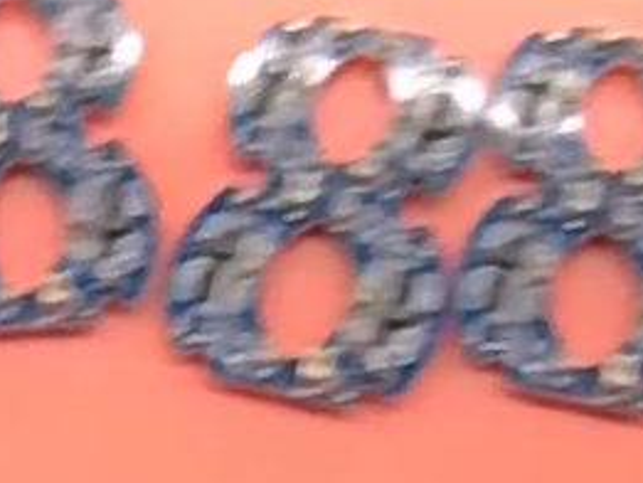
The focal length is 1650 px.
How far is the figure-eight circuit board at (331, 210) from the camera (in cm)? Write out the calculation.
Edge pixels: (375, 26), (282, 398)
Actual span ≈ 9.9 cm
Span in the image = √((375 - 282)² + (398 - 26)²) = 383 px
Distance = focal length · actual span / span in the image = 1650 · 9.9 / 383 = 42.7 cm
